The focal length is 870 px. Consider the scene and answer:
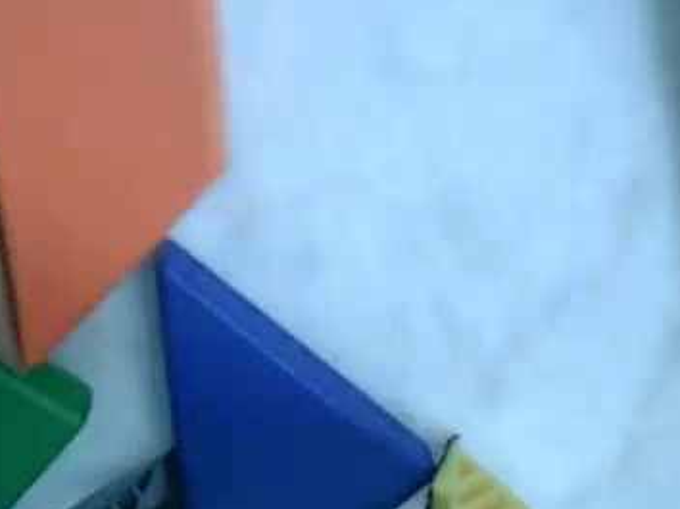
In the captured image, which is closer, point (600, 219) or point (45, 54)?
point (45, 54)

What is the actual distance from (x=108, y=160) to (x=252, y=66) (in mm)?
20

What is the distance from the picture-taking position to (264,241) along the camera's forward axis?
0.353ft

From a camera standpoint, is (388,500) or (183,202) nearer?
(183,202)

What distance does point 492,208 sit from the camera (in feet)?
0.36

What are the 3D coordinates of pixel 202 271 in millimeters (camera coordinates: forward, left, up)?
(105, 17, -2)

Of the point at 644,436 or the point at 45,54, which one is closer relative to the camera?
the point at 45,54

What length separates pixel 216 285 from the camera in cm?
10.5

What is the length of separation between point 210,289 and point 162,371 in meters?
0.02

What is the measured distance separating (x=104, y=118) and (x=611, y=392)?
0.08 meters

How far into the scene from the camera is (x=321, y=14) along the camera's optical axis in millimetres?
99

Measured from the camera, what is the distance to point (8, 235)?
3.68 inches

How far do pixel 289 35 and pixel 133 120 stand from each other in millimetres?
20

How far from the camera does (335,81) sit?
10.2cm

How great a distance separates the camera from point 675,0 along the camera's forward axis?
0.10 m

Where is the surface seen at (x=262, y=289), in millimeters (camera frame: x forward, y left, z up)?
(110, 10, -4)

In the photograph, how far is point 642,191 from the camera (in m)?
0.11

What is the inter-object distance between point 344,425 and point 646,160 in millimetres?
48

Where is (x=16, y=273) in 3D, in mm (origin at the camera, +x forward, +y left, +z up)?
(95, 37, -2)

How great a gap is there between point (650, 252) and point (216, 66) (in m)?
0.06

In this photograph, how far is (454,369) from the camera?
0.12 m
